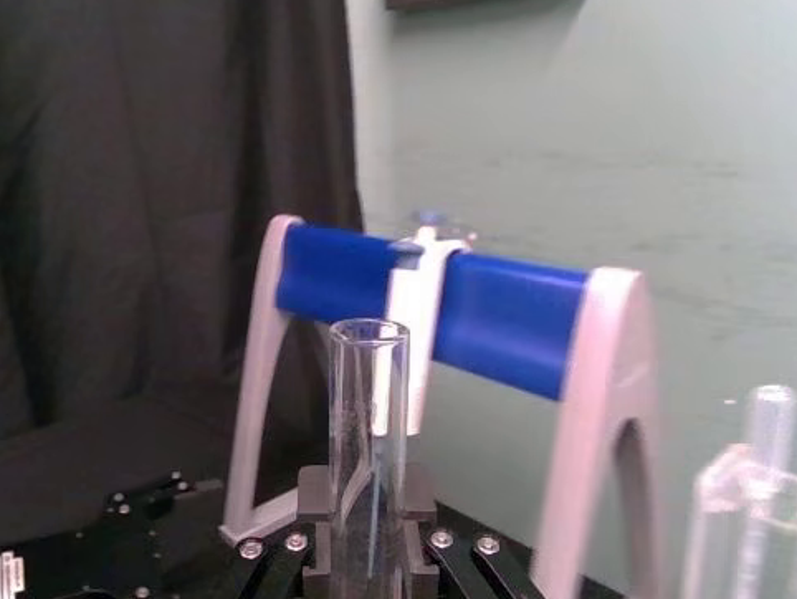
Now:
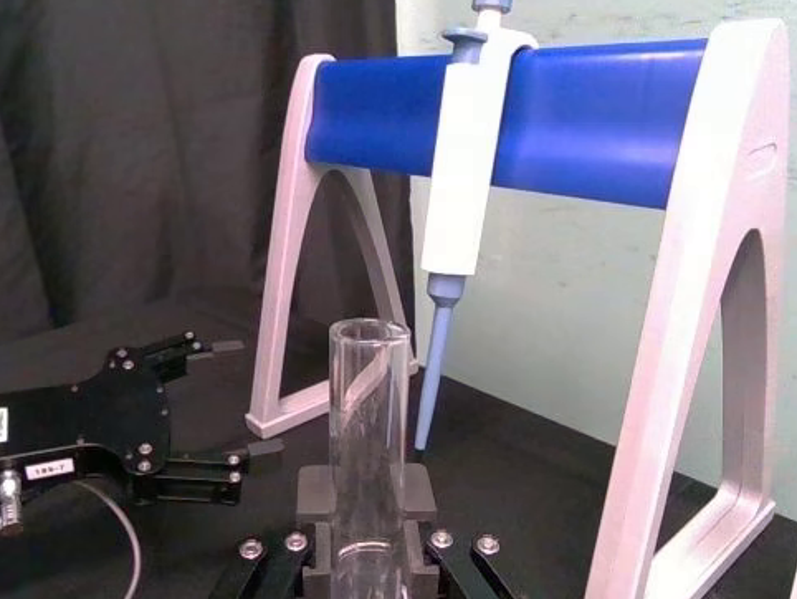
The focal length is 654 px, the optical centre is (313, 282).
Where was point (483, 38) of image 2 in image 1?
[421, 251]
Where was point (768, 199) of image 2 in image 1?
[638, 395]
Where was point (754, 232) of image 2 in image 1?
[631, 419]
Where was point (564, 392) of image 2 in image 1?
[512, 475]
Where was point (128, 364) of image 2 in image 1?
[123, 508]
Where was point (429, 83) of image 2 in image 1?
[380, 262]
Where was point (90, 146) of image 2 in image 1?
[74, 258]
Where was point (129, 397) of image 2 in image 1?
[126, 541]
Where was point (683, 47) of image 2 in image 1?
[571, 276]
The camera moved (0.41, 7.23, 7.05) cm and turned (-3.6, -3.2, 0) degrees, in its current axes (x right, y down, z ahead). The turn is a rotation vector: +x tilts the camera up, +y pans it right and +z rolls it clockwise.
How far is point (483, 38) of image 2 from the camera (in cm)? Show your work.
Match in image 1: (421, 251)
Lens distortion: small
Without the rotation = (421, 251) rotated by (3.6, 3.2, 0) degrees = (460, 209)
Disparity in y = 209 − 38 = 171 px
Pixels from centre = 209 − 282 = -73 px
Depth = (focal length × move down − pixels from centre × move ahead) ÷ disparity = (654 × 7.23 − (-73) × 7.05) ÷ 171 = (4728.42 − (-514.65)) ÷ 171 = 5243.07 ÷ 171 = 30.7 cm
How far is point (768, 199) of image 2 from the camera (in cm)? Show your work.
Match in image 1: (638, 395)
Lens distortion: small
Without the rotation = (638, 395) rotated by (3.6, 3.2, 0) degrees = (682, 356)
Disparity in y = 356 − 199 = 157 px
Pixels from centre = 356 − 282 = 74 px
Depth = (focal length × move down − pixels from centre × move ahead) ÷ disparity = (654 × 7.23 − 74 × 7.05) ÷ 157 = (4728.42 − 521.7) ÷ 157 = 4206.72 ÷ 157 = 26.8 cm
